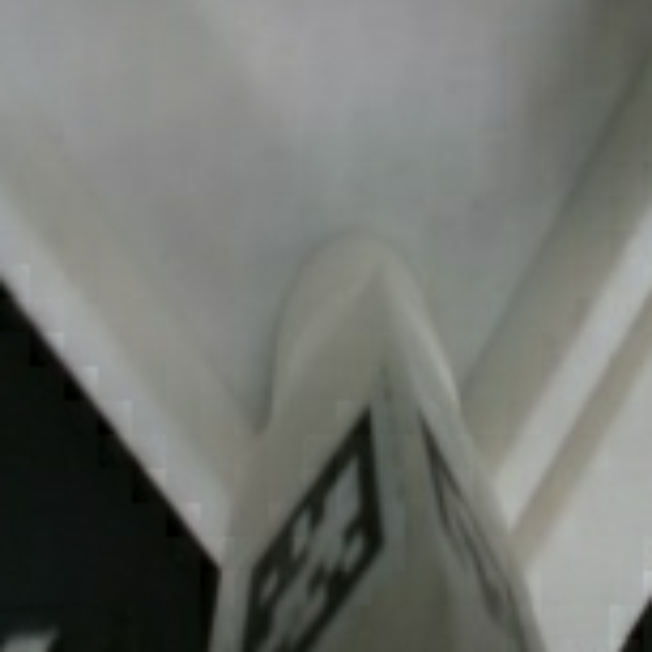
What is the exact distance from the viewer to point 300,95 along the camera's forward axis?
132mm

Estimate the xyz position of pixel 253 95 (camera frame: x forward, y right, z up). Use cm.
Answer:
(13.2, -1.4, 2.5)

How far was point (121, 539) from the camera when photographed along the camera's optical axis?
5.72 inches

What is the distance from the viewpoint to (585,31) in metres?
0.133

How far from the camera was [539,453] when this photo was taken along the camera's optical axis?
0.118 meters

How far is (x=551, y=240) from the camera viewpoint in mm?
138

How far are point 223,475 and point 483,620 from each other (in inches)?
2.55

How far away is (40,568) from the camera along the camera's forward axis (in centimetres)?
14.6

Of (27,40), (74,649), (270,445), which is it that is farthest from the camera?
(27,40)

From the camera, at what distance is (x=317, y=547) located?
0.077 metres

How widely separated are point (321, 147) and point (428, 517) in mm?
78

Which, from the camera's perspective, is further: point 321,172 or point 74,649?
point 321,172

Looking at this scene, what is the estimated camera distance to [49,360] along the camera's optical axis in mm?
139

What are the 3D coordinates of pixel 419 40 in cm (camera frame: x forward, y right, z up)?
(13.2, 1.9, 3.2)

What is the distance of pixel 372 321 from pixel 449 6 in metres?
0.050

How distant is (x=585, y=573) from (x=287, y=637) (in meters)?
0.073

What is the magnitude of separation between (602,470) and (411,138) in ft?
0.169

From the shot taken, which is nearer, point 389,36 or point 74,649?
point 74,649

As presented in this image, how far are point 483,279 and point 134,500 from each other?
7.8 centimetres

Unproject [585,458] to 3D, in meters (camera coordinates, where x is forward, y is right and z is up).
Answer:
(0.119, 0.047, -0.013)

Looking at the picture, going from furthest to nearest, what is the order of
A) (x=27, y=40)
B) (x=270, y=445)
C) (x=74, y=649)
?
(x=27, y=40) → (x=270, y=445) → (x=74, y=649)

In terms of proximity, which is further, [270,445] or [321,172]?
[321,172]

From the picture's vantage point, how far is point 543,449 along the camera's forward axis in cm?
11.8
